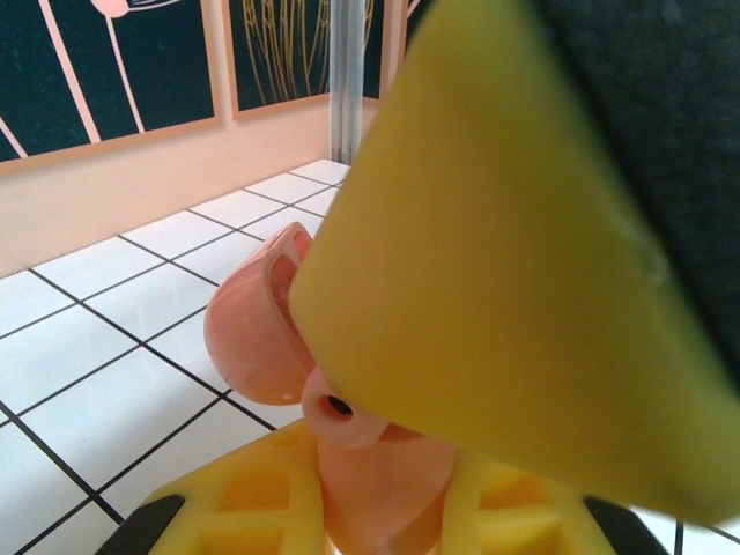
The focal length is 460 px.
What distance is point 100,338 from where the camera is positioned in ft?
1.289

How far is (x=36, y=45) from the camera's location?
42.3 cm

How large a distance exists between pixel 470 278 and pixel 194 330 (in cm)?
41.3

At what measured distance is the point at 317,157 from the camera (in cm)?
82.5

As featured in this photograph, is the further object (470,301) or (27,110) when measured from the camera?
(27,110)

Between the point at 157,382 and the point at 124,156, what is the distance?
308 millimetres

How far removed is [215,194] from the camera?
65.9 centimetres

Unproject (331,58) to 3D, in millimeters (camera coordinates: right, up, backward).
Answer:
(-62, 374, -768)

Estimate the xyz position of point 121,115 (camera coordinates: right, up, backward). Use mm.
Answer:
(-276, 186, -510)

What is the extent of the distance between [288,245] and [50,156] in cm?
50.9

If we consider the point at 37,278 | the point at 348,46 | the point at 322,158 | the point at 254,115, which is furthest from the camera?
the point at 322,158

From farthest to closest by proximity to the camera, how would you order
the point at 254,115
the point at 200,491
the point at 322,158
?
the point at 322,158
the point at 254,115
the point at 200,491

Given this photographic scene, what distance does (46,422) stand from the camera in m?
0.316

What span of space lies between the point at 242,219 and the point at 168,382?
29.8 centimetres

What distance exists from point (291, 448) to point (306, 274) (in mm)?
37

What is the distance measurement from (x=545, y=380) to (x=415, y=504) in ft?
0.125

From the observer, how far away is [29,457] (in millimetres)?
293

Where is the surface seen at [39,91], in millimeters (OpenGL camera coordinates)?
(-317, 182, -437)

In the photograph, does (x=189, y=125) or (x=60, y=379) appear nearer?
(x=60, y=379)

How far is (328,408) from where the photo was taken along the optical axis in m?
0.057

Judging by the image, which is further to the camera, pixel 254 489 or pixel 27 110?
pixel 27 110

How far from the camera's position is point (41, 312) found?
418mm

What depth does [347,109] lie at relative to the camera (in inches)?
31.97
